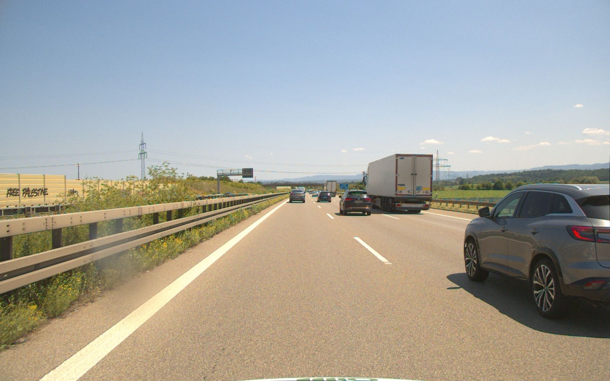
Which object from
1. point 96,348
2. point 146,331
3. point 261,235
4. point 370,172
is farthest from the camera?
point 370,172

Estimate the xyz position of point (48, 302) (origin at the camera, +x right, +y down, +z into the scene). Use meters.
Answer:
(-3.22, 1.35, 6.30)

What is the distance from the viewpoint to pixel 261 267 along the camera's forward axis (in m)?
10.4

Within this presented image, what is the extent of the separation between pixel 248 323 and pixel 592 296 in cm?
374

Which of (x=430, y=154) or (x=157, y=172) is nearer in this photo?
(x=157, y=172)

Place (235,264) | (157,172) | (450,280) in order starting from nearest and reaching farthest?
(450,280) < (235,264) < (157,172)

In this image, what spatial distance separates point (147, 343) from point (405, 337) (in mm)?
2704

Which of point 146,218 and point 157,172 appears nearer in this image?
point 146,218

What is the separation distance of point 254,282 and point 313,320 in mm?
2683

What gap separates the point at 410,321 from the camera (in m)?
6.14

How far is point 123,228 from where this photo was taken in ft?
33.7

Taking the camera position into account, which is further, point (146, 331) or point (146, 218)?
point (146, 218)

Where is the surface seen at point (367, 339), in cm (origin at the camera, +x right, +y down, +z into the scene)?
(61, 154, 542)

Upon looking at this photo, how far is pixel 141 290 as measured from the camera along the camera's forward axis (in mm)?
7957

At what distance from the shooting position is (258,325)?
5.87 m

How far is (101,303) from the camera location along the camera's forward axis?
7.03 meters

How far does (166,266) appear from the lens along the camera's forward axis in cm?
1047

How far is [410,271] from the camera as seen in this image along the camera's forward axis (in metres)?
9.95

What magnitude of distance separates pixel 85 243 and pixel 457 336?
6.18 meters

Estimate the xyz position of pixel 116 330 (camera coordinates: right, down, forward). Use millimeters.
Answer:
(-2138, 1501, 5657)

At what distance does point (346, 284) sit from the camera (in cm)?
846

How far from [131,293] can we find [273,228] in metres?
13.3

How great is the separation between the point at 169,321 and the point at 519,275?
15.9 feet
